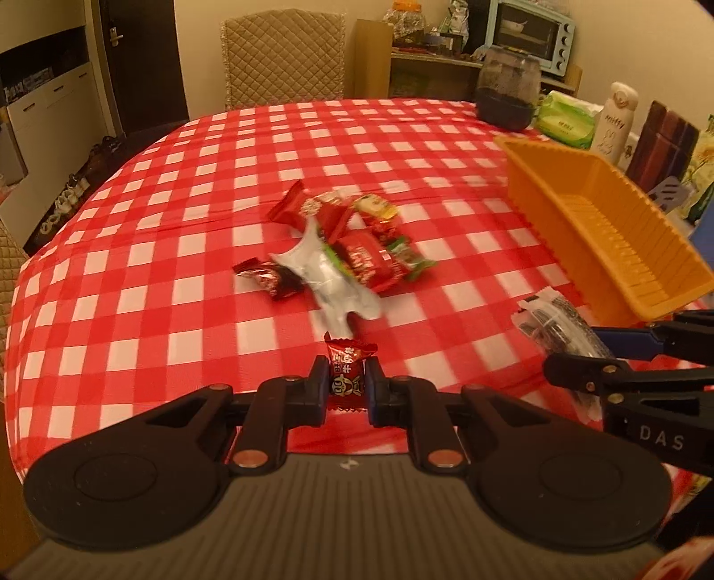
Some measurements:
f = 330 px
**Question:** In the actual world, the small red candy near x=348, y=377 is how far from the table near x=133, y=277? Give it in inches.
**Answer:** 9 inches

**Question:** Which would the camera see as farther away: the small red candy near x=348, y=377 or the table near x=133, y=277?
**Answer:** The table

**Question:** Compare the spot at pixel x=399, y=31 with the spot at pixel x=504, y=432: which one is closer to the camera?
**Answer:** The spot at pixel x=504, y=432

